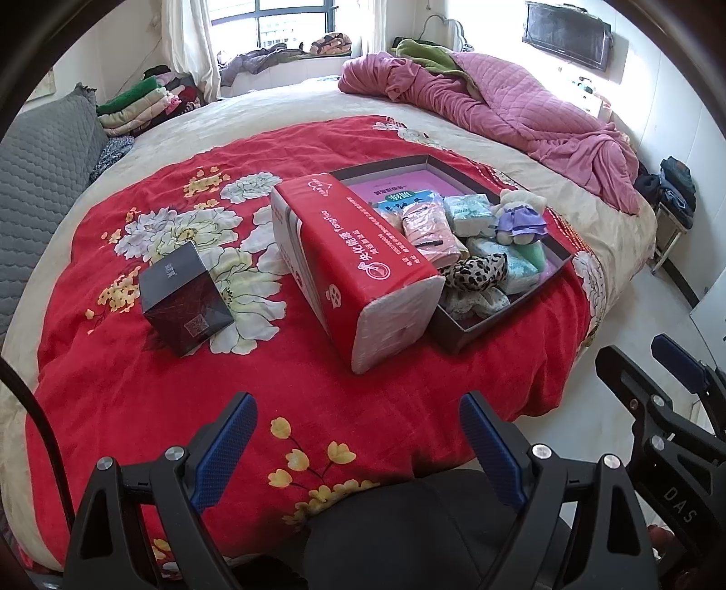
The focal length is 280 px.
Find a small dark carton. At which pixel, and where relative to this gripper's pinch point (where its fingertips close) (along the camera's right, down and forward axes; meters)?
[184,297], offset (-0.157, -0.052, 0.082)

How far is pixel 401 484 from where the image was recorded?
18.7cm

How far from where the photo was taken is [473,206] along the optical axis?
0.872ft

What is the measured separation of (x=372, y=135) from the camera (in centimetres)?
52.5

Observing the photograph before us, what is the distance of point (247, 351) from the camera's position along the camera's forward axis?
0.242m

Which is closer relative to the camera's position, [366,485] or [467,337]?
[366,485]

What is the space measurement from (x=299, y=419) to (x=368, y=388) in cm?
5.9

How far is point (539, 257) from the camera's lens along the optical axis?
0.270 m

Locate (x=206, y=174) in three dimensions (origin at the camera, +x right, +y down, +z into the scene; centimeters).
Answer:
(-31.6, -29.3, 45.4)

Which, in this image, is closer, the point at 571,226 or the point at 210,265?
the point at 210,265

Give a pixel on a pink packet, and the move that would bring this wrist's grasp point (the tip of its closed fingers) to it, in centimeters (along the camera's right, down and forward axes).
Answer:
[424,225], offset (6.0, -12.1, 11.5)

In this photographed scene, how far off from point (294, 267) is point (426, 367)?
0.151m

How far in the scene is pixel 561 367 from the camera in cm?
24.8

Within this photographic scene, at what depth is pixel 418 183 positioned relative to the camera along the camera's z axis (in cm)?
40.7

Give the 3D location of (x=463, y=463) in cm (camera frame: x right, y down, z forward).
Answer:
(9.9, 13.9, 22.8)

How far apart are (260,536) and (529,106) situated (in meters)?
1.094

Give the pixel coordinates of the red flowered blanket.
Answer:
[114,372]

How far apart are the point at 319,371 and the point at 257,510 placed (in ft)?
0.412

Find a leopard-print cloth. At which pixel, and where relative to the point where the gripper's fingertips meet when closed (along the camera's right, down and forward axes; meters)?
[477,272], offset (0.092, -0.070, 0.073)

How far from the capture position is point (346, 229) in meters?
0.205

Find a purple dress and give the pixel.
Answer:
(520, 220)

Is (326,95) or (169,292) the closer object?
(169,292)

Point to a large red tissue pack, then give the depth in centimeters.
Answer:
(354, 268), 18.0 centimeters
